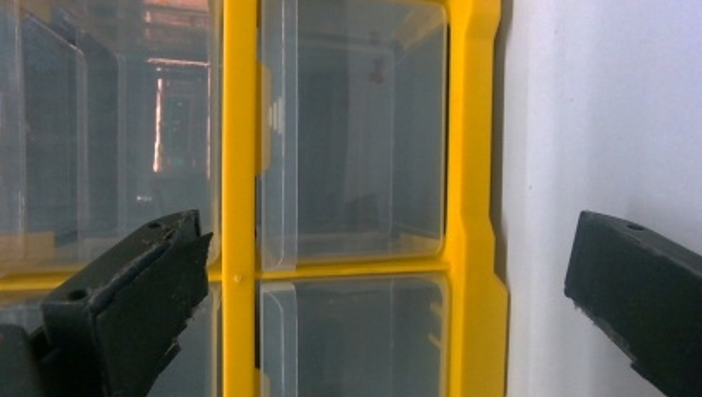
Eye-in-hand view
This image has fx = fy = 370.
Operator: Find the distance between the spot at [43, 256] and the camera. Round it.
Robot: The spot at [43, 256] sits about 12 cm away.
Operator: Quick one: depth of the spot at [572, 315]? Round it.
Robot: 13 cm from the camera.
Operator: How much extra distance from the camera does the spot at [394, 384] have compared with the spot at [159, 360]? Round it.
Robot: Depth difference is 9 cm.
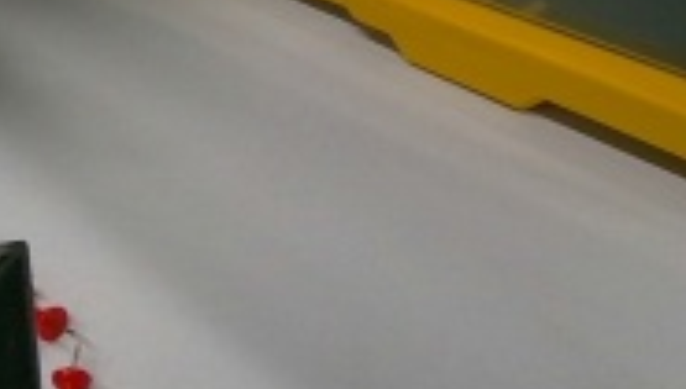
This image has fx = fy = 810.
Operator: Find the distance between the spot at [354, 201] and the camera. Round it.
Robot: The spot at [354, 201] sits about 23 cm away.
Operator: Quick one: depth of the spot at [153, 376]? Round it.
Robot: 19 cm from the camera.
Operator: How much extra distance from the camera does the spot at [176, 9] have compared with the spot at [339, 172]? Round it.
Robot: Depth difference is 9 cm.
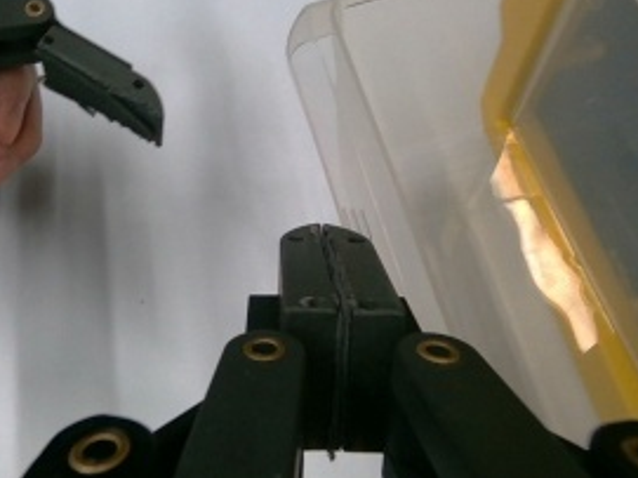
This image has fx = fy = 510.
Operator: Find the distance between the spot at [455, 344] and the camera. Round it.
Robot: The spot at [455, 344] sits about 8 cm away.
Operator: Quick one: depth of the spot at [547, 396]? Round it.
Robot: 19 cm from the camera.
Operator: How much extra distance from the camera does the spot at [227, 264] have compared with the spot at [342, 370]? Round it.
Robot: Depth difference is 13 cm.
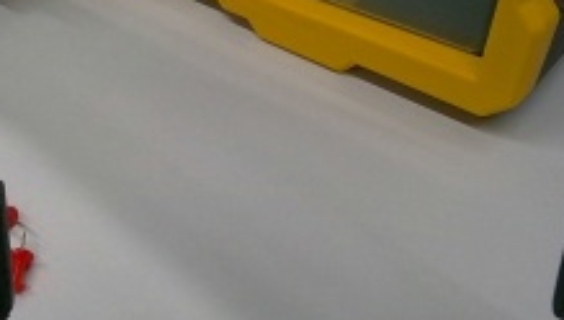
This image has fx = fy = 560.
Operator: Find the distance between the spot at [27, 6] and the camera. Round it.
Robot: The spot at [27, 6] sits about 32 cm away.
Operator: Quick one: depth of the spot at [421, 34]? Round it.
Robot: 24 cm from the camera.
Operator: How much extra distance from the camera does the spot at [63, 1] have compared with the spot at [106, 158]? Round it.
Robot: Depth difference is 10 cm.
